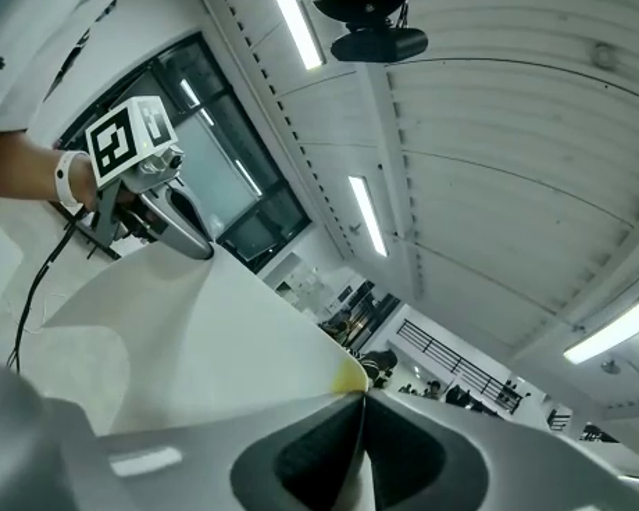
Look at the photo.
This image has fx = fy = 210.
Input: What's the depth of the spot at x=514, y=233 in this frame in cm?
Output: 122 centimetres, roughly.
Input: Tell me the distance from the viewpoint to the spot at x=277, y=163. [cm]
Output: 316 centimetres.
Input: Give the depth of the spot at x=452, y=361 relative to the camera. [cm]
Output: 481 centimetres from the camera.
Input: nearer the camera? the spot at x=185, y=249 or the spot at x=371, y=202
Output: The spot at x=185, y=249, it seems.
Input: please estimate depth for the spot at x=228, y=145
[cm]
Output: Estimated at 283 centimetres.
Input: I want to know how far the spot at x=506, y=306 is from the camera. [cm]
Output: The depth is 172 centimetres.
